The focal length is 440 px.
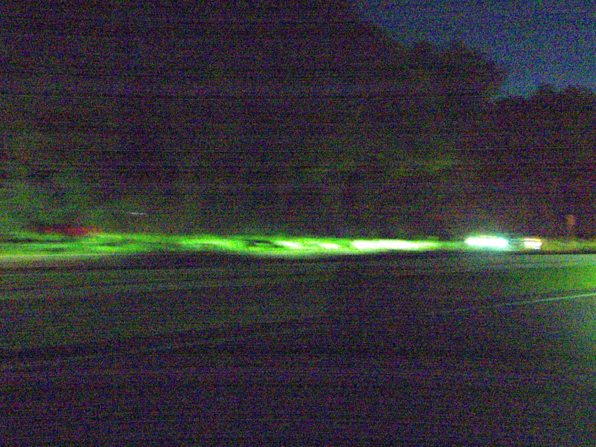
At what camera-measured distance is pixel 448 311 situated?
25.6 ft

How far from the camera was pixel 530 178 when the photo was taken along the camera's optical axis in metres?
53.3

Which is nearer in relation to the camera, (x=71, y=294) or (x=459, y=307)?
(x=71, y=294)

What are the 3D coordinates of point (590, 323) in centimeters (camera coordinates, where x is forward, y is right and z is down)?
(740, 458, 151)

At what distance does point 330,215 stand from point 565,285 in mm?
22658

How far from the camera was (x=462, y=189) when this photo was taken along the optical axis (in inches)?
1786

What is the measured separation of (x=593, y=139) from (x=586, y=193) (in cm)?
651

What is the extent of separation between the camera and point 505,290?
10231 millimetres

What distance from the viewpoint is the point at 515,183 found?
53.9 m

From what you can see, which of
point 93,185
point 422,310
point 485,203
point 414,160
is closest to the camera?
point 422,310

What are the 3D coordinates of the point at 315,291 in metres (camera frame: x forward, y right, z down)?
(7.38, 0.28, 1.08)

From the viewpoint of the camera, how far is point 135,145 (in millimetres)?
37265

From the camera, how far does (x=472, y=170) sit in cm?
4441

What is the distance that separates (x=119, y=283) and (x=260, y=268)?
7.06 ft

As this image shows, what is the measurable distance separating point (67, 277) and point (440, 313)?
5.76 m

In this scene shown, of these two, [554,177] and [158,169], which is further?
[554,177]

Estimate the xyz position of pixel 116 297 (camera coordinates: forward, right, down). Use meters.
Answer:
(6.30, -2.67, 1.04)

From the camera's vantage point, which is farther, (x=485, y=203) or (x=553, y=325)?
(x=485, y=203)

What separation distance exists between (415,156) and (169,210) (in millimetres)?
15461

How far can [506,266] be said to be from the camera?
420 inches

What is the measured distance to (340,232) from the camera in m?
32.2

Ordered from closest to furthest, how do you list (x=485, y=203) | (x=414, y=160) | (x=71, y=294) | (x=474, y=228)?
1. (x=71, y=294)
2. (x=414, y=160)
3. (x=474, y=228)
4. (x=485, y=203)

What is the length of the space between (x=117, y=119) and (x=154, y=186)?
9199mm
